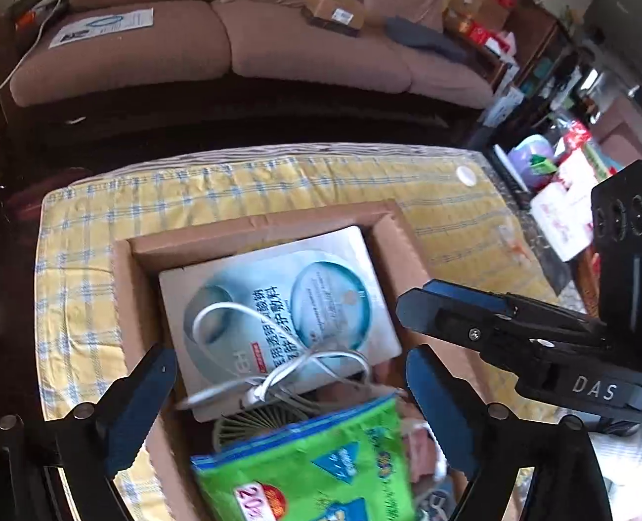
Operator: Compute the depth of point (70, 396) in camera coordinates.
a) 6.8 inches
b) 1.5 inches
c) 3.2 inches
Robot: a) 6.8 inches
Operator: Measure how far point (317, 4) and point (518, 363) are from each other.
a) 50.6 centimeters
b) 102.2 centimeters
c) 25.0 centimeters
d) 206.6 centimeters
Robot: b) 102.2 centimeters
